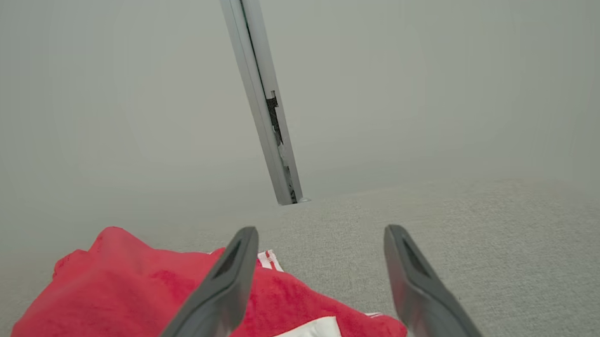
Q1. Can you tell how far the point at (383, 203) is from the camera in inches? Number only.
A1. 16.4

Q2. garment visible? (yes/no)
A2. Yes

